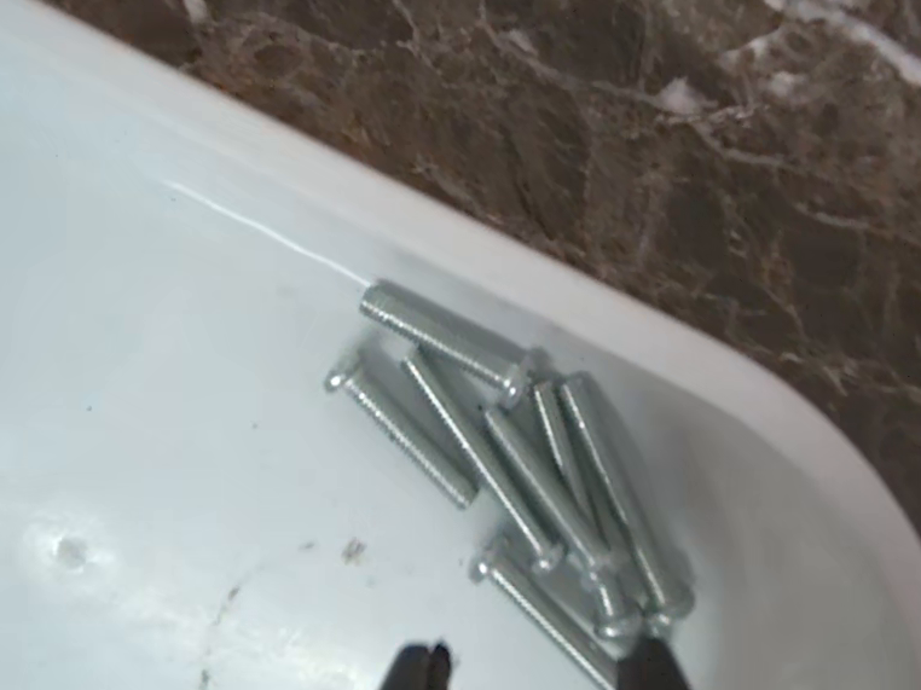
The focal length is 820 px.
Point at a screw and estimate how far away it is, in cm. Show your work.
Location: (349, 381)
Endpoints: (337, 364), (472, 499)
Size in pixels = sqrt((472 - 337)**2 + (499 - 364)**2) = 191 px
Actual size ~ 3.4 cm
Distance from the camera = focal length * actual size / size in pixels = 820 * 3.4 / 191 = 14.6 cm
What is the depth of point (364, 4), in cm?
15.3
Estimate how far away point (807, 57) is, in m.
0.154
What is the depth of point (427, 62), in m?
0.153
